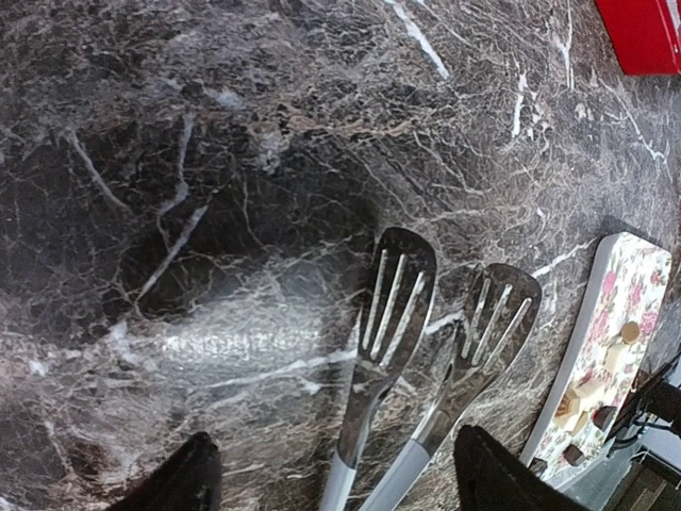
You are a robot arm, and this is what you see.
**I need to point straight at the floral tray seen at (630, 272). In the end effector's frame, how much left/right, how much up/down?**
right by 0.286 m, then down by 0.036 m

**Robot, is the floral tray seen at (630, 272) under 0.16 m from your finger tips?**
no

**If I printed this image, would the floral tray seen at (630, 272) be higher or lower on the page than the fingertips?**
higher

